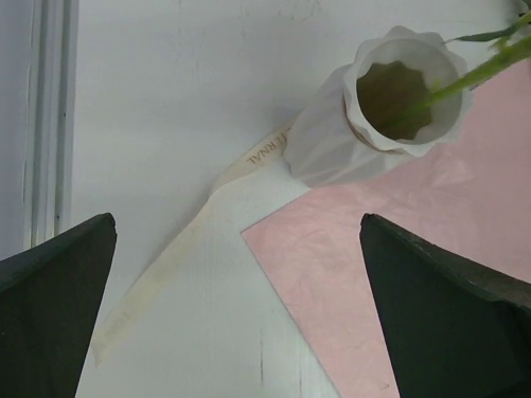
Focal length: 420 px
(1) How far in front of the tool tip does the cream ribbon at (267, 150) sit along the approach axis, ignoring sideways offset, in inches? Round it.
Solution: 9 inches
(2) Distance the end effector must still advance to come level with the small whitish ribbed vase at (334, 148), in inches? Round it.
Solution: 4 inches
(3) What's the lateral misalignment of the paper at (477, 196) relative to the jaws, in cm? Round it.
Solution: right 26 centimetres
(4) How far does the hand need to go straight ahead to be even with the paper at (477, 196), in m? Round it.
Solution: 0.19 metres
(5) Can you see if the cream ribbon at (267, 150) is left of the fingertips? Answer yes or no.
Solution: no
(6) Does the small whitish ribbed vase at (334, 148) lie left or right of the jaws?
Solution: right
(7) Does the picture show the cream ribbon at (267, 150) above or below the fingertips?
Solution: above
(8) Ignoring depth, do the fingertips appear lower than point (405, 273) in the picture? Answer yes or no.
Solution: no
